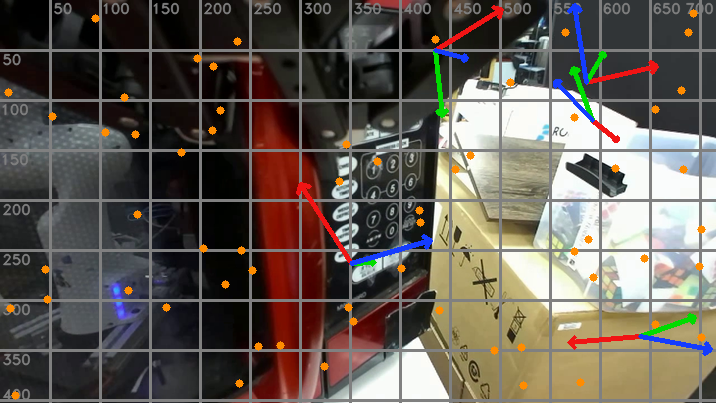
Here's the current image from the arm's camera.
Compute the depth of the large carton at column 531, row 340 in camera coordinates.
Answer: around 0.777 meters
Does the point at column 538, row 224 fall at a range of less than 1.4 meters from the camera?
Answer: yes
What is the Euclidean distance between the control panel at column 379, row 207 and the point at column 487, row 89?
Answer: around 1.104 meters
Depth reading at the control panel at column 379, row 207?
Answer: around 0.239 meters
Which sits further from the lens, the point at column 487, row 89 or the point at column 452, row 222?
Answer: the point at column 487, row 89
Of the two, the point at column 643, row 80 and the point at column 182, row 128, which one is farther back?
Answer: the point at column 643, row 80
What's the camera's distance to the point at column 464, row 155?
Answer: around 1.009 meters
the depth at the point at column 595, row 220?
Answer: around 0.767 meters
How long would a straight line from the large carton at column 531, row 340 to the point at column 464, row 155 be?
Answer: around 0.445 meters
